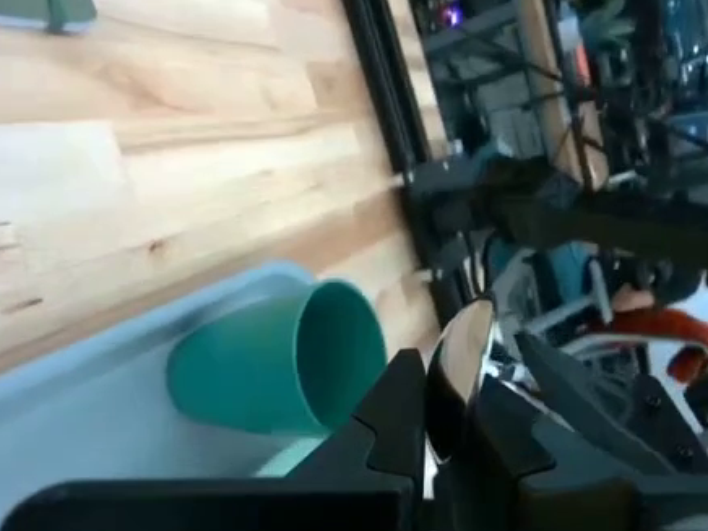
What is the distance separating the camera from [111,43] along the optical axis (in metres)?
0.312

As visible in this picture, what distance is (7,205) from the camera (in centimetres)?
24.7

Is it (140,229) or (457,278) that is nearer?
(140,229)

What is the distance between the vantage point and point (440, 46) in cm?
185.4

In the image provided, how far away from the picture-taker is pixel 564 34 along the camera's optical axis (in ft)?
5.856

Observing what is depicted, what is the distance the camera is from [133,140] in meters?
0.311

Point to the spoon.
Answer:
(460, 361)

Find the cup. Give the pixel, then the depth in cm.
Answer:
(281, 369), 24.1 cm

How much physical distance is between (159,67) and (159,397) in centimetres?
20.2

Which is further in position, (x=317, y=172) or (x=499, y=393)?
(x=317, y=172)

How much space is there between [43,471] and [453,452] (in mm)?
223

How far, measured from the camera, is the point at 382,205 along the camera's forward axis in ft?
1.798

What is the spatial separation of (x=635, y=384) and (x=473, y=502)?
0.173 meters

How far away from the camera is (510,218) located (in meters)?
0.521

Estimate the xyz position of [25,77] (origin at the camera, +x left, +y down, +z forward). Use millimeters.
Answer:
(160, -92, 266)

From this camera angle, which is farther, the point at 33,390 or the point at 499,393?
the point at 33,390

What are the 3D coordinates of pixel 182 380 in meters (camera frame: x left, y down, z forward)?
(0.093, 0.063, 0.289)

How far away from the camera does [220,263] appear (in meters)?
0.348

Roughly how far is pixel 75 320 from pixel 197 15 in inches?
9.12
